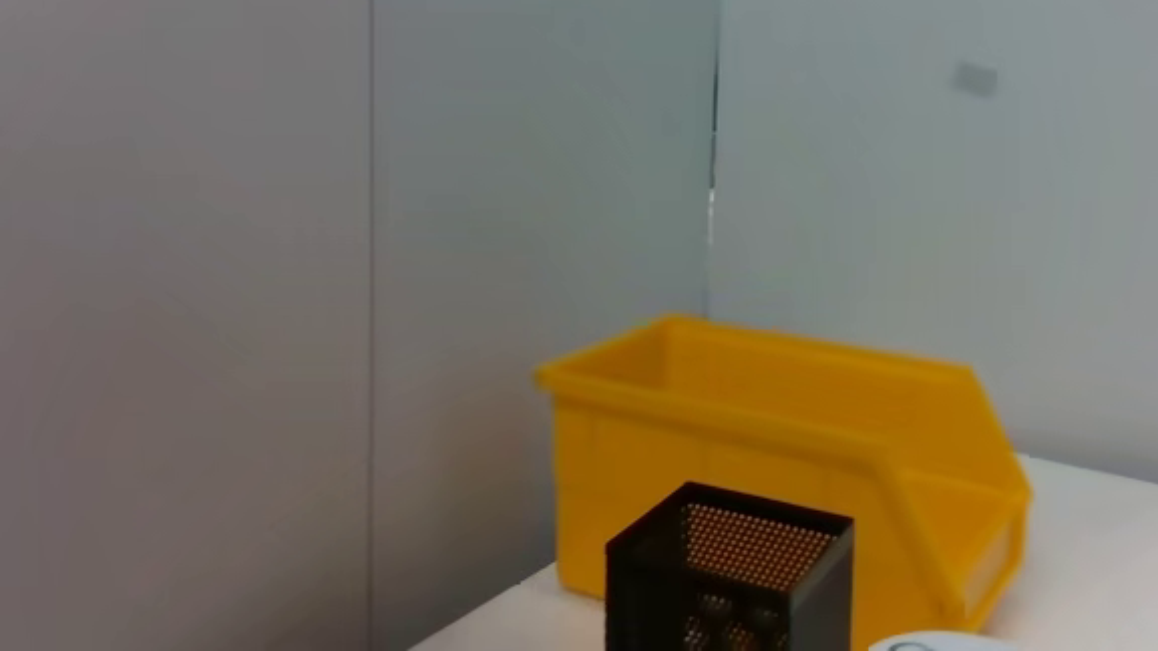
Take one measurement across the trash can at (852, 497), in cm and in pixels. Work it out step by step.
Actual size ≈ 23.7 cm
Opposite edges: (553, 444), (1026, 528)
Size in pixels = √((1026 − 553)² + (528 − 444)²) = 480 px
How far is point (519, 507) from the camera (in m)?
0.728
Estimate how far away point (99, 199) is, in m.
0.461
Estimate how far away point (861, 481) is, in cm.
52.4
